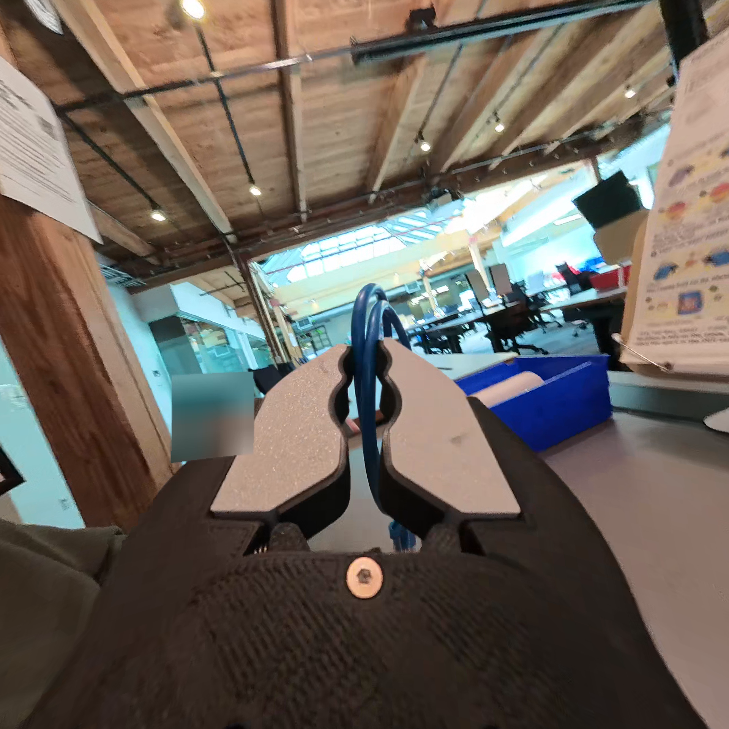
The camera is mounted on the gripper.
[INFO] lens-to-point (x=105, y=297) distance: 0.83 metres.
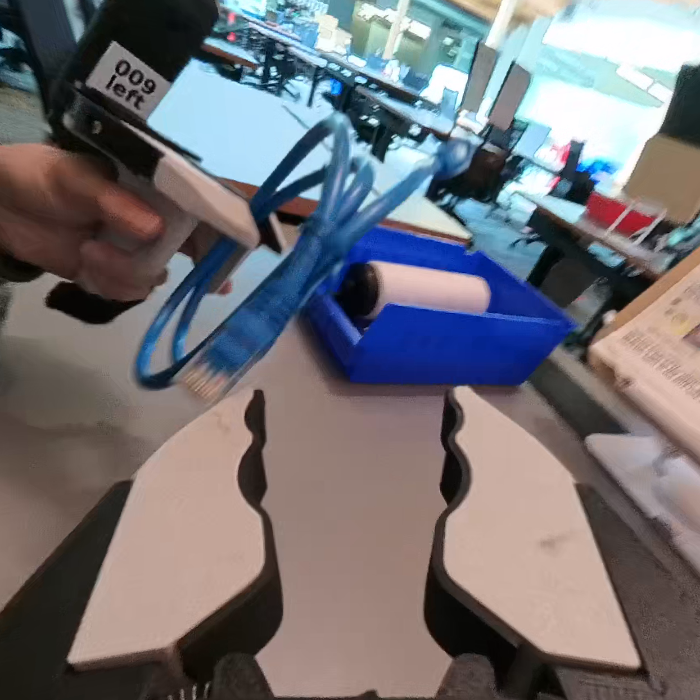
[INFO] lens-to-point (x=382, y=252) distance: 0.64 metres.
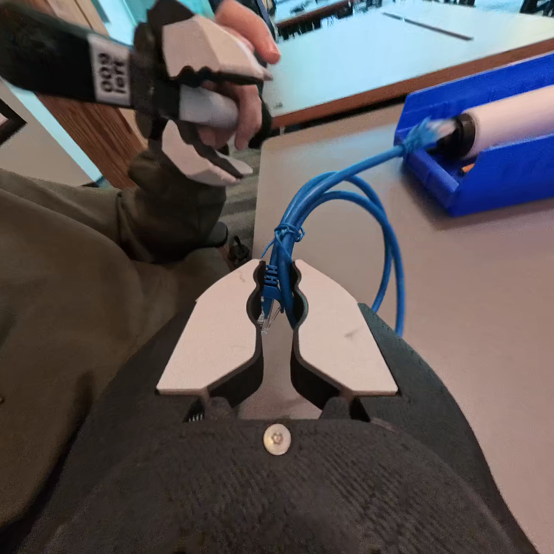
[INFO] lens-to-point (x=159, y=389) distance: 0.06 metres.
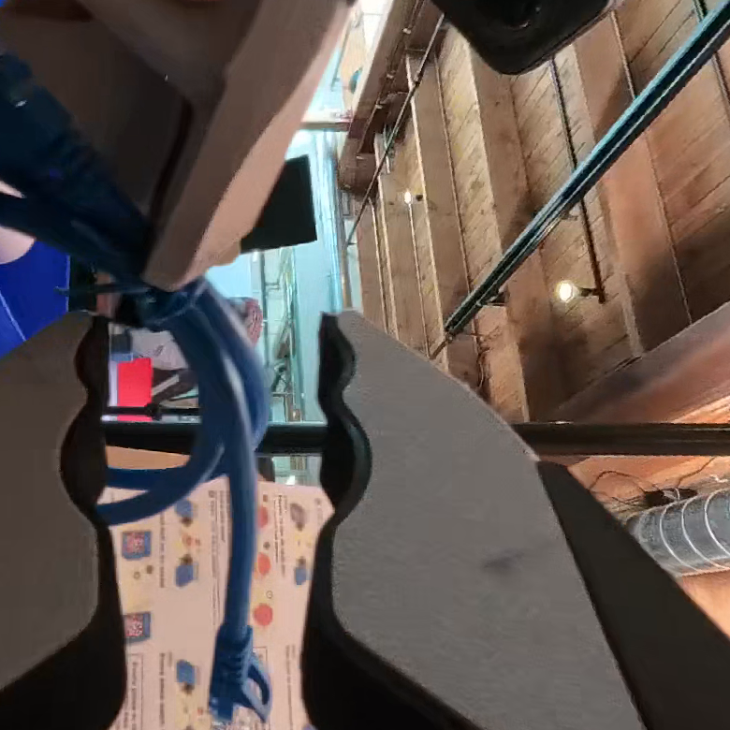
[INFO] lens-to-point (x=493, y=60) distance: 0.23 metres.
